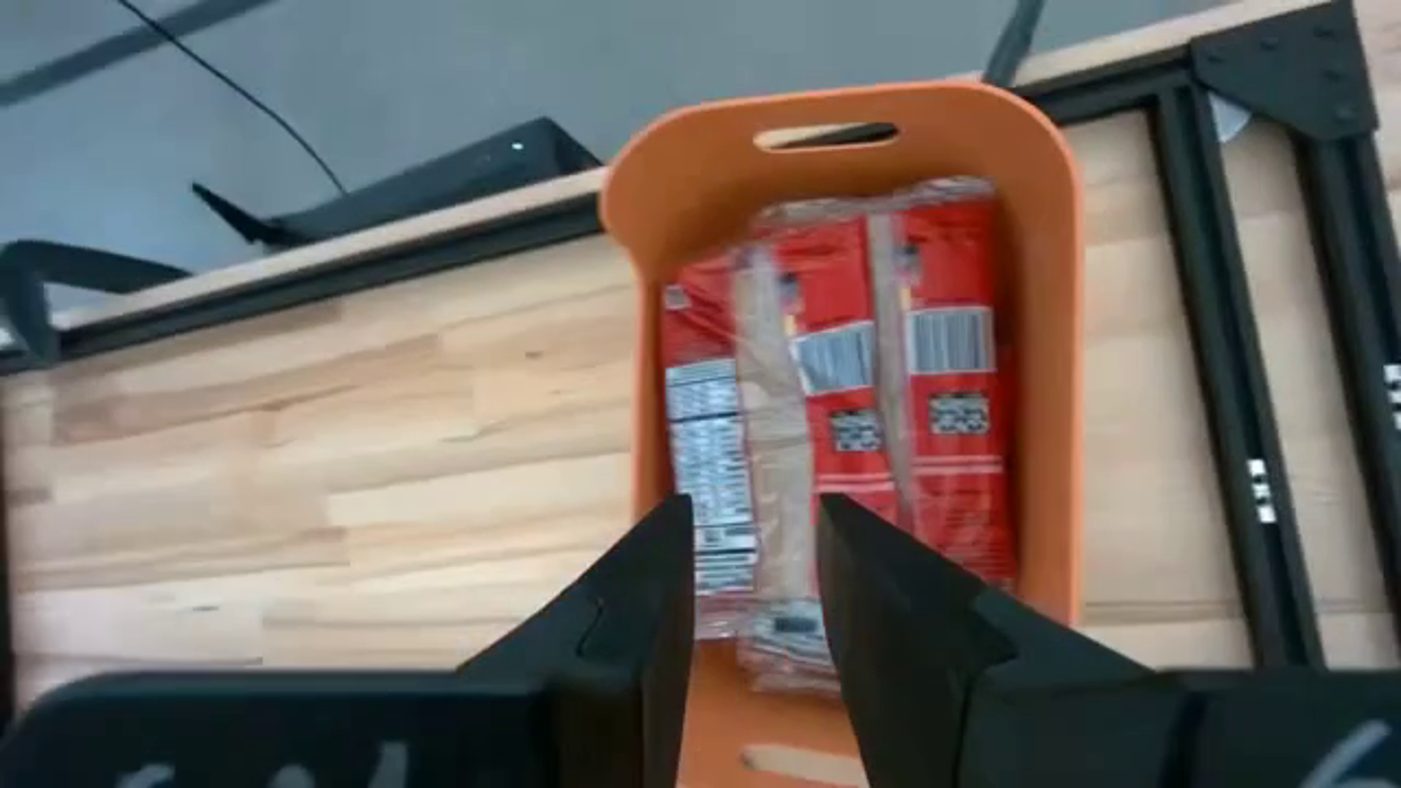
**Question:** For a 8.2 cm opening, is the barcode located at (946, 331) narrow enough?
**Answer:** yep

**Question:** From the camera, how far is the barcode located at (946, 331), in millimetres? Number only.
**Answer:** 300

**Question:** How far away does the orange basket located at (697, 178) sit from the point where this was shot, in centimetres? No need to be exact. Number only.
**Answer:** 33

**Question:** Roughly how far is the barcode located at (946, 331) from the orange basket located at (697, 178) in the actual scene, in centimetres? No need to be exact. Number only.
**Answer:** 13

